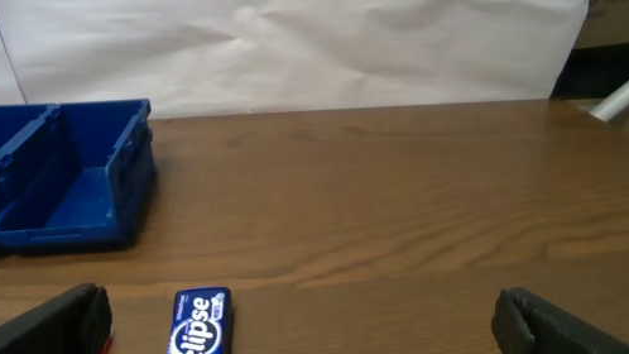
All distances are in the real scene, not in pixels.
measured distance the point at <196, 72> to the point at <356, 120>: 238 millimeters
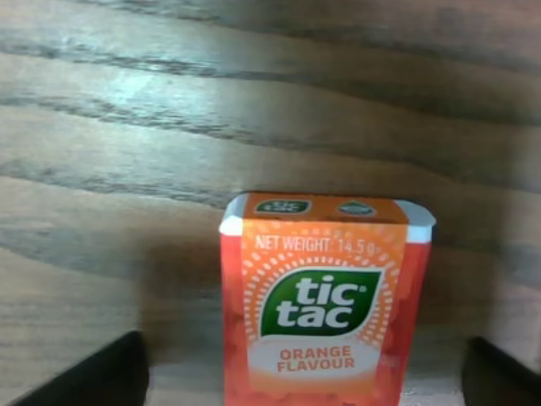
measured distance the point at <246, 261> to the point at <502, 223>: 57 millimeters
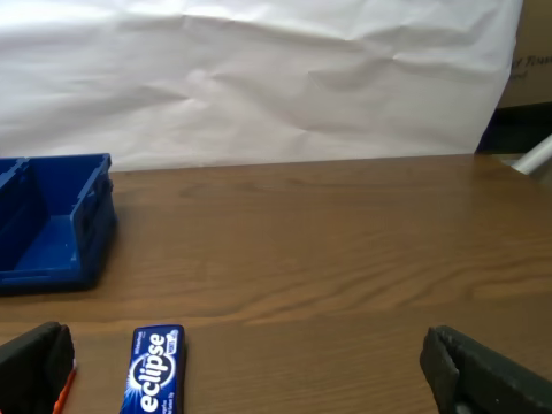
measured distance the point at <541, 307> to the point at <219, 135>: 458 millimeters
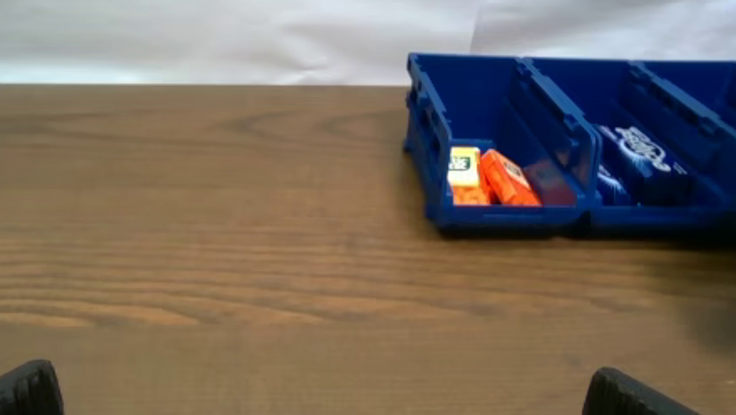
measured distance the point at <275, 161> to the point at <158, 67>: 216 millimeters
